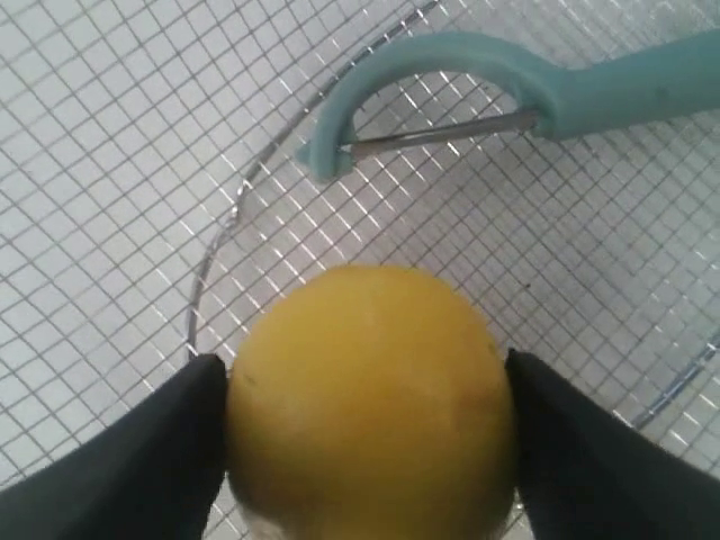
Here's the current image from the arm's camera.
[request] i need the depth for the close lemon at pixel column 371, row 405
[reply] 9.0 cm
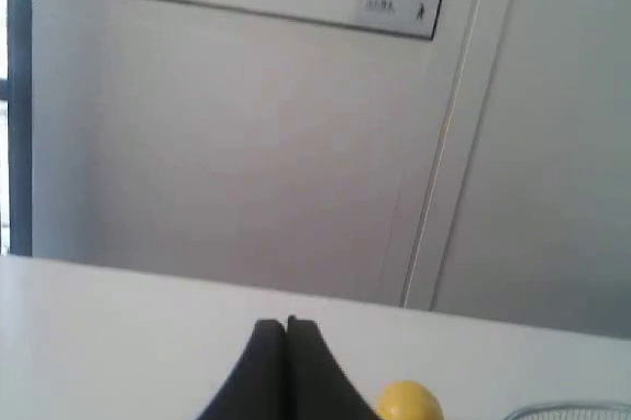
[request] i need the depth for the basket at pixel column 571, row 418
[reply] 45.4 cm
